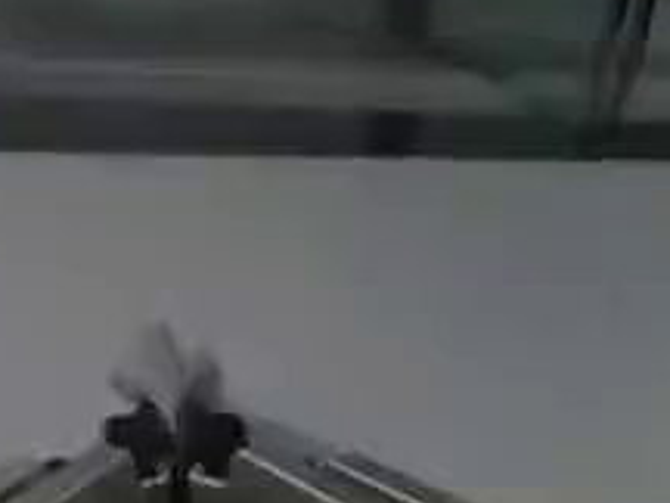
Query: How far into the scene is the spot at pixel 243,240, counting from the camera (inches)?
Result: Maybe 20.2 inches.
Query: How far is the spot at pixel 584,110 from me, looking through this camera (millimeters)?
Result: 1393 millimeters, roughly.
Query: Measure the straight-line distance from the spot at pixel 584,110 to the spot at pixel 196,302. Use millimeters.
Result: The distance is about 1047 millimeters.
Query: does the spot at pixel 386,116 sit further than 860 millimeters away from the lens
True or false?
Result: true
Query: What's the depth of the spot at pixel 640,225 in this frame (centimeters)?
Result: The depth is 67.2 centimeters.
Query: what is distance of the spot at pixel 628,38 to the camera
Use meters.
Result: Depth: 1.353 meters.
